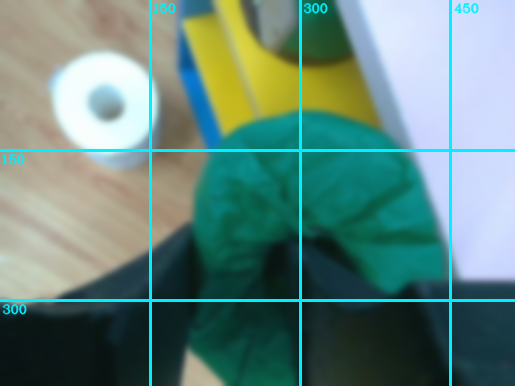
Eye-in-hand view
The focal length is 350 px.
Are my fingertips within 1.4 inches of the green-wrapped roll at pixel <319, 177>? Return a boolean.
False
